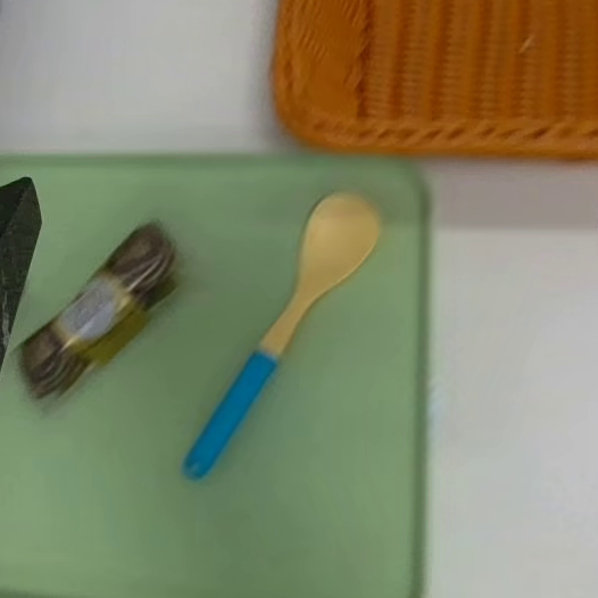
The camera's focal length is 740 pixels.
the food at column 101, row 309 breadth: 4.1 centimeters
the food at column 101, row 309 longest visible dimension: 11.4 centimeters
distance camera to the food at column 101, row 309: 41.4 centimeters
